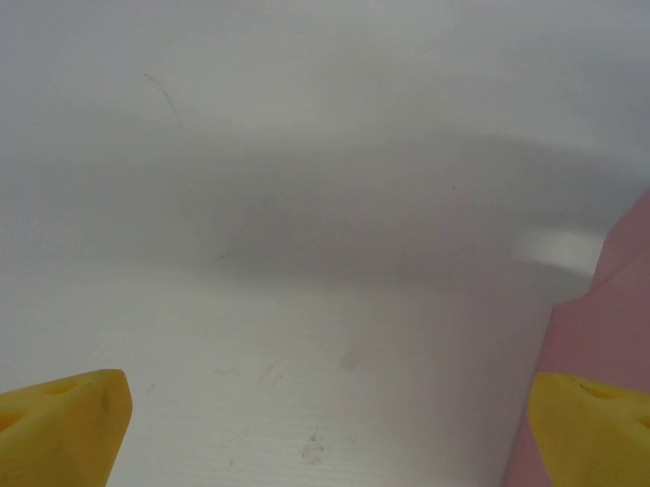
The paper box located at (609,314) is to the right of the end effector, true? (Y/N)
Y.
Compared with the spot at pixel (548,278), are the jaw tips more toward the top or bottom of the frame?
Bottom.
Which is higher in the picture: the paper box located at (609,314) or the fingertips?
The paper box located at (609,314).
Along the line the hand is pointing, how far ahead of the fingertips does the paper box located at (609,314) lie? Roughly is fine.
Approximately 12 centimeters.
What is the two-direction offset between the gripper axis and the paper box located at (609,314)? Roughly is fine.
16 centimeters right; 6 centimeters down.
